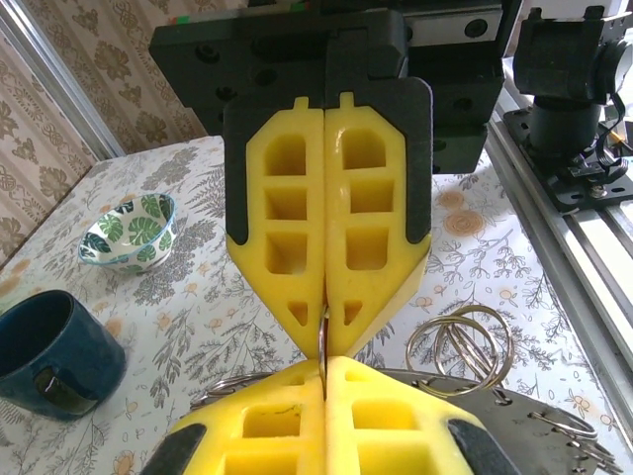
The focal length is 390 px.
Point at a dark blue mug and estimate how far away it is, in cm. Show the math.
Location: (62, 363)
Opposite edges: (62, 291), (62, 420)
Size in pixels = 420 − 291 = 129 px
Real size ≈ 11.0 cm
Depth = focal length × real size ÷ size in pixels = 390 × 11.0 ÷ 129 = 33.3 cm
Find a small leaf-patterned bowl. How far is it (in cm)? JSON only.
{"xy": [131, 239], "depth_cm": 50.4}
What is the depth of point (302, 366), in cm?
8.5
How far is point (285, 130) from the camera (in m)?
0.10
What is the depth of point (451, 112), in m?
0.13
